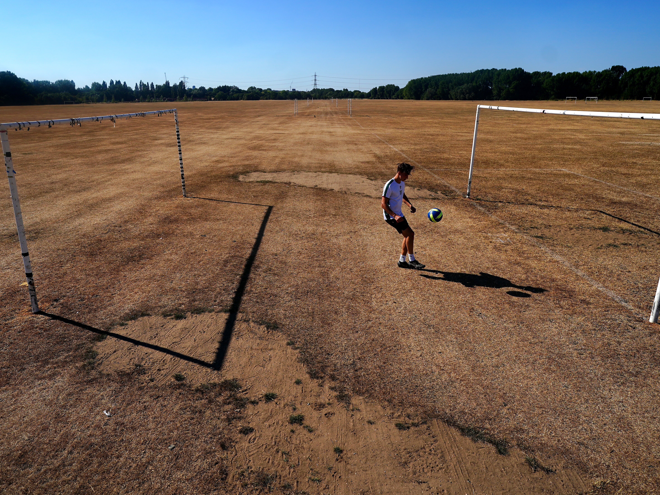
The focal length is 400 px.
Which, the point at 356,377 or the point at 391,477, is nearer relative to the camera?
the point at 391,477

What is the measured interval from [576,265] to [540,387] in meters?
4.60

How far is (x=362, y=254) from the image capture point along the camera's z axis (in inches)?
357

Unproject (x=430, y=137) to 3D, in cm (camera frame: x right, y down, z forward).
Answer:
(789, -857, 3128)

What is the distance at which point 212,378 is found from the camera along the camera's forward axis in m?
5.15

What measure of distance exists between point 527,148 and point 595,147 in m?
4.34

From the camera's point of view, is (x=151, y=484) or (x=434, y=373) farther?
(x=434, y=373)

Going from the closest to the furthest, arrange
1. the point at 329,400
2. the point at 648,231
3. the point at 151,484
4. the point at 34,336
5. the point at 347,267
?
the point at 151,484 < the point at 329,400 < the point at 34,336 < the point at 347,267 < the point at 648,231

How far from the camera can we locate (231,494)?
366 centimetres

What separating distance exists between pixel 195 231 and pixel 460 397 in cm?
800

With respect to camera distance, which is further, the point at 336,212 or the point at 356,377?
the point at 336,212

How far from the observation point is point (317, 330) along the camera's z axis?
616 centimetres

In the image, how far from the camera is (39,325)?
247 inches

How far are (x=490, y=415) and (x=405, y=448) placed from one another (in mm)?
1105

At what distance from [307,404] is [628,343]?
15.5 ft

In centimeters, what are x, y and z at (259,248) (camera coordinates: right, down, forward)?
(-163, 2, 945)

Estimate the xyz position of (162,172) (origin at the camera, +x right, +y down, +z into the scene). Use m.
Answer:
(-7.44, -3.34, 18.18)

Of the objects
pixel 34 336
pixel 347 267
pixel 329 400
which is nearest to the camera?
pixel 329 400

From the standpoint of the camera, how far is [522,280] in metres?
7.70

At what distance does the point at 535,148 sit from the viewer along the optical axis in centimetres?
2553

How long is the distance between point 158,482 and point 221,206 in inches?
388

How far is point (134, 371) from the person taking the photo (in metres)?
5.29

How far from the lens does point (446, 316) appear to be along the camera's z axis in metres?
6.52
